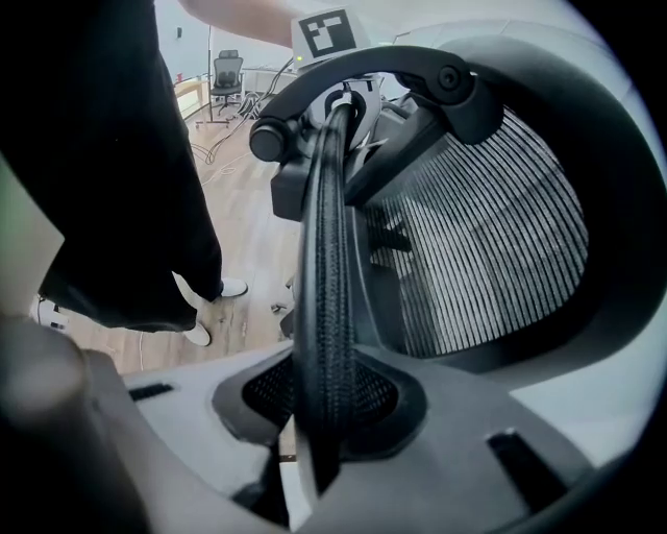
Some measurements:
the depth at point (257, 345)?
1) 47.4 inches
2) 33.5 inches
Answer: 2)
